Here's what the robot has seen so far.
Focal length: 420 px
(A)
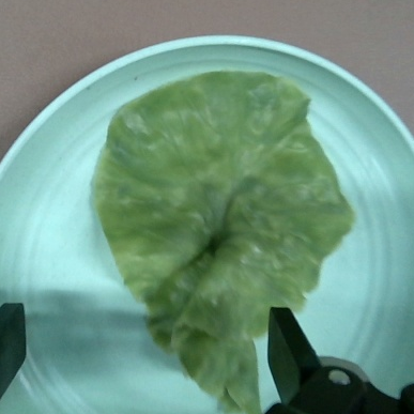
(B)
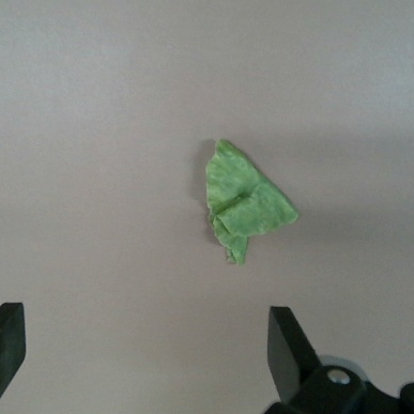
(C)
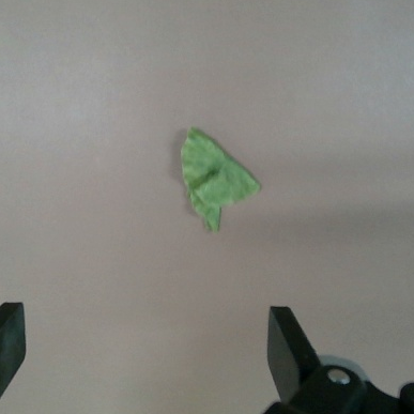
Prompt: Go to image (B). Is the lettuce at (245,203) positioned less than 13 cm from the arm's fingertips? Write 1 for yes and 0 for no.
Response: 0

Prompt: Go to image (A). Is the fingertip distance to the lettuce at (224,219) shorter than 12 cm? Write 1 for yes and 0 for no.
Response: 1

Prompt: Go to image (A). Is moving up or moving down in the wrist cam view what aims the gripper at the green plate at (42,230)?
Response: Up, in the camera frame.

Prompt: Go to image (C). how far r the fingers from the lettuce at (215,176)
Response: roughly 39.4 cm

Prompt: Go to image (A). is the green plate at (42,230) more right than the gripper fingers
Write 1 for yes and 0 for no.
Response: 0

